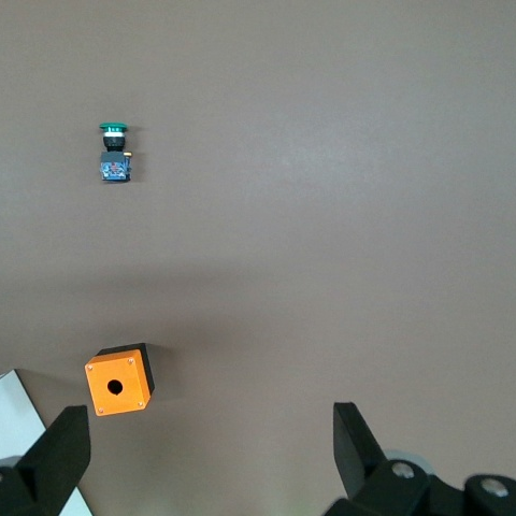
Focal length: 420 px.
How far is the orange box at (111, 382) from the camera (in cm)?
58.3
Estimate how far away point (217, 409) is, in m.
0.651
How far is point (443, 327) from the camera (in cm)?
62.4
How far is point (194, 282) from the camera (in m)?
0.624
